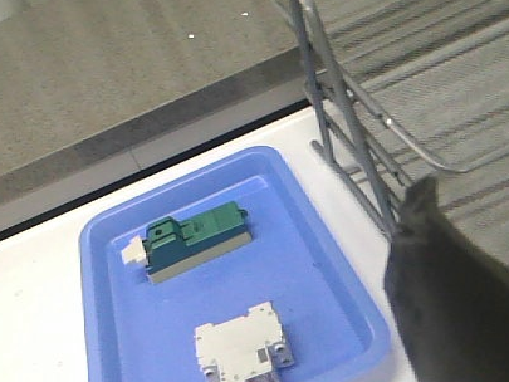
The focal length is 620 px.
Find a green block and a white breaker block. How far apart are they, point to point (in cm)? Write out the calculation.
Green block: at (196, 239), depth ≈ 63.0 cm
White breaker block: at (244, 348), depth ≈ 50.3 cm
Gap in the image plane ≈ 7.4 cm
Depth gap = 63.0 - 50.3 = 12.7 cm
Distance = √(gap in the image plane² + depth gap²) = √(7.4² + 12.7²) = 14.7 cm
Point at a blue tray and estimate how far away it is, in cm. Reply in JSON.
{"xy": [111, 353], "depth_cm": 57.7}
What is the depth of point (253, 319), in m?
0.522
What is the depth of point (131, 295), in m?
0.640
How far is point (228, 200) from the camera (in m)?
0.705
